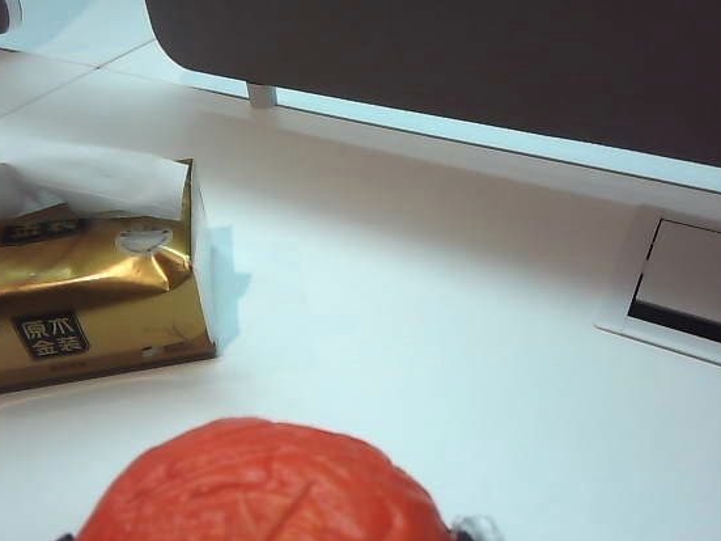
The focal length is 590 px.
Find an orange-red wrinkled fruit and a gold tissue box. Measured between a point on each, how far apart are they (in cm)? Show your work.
Orange-red wrinkled fruit: at (247, 523), depth ≈ 8.2 cm
Gold tissue box: at (52, 295), depth ≈ 25.4 cm
Difference in the image plane ≈ 11.2 cm
Depth difference = 25.4 - 8.2 = 17.2 cm
Total distance = √(difference in the image plane² + depth difference²) = √(11.2² + 17.2²) = 20.5 cm
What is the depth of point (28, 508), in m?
0.239
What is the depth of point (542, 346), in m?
0.284
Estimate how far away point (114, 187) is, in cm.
26.0
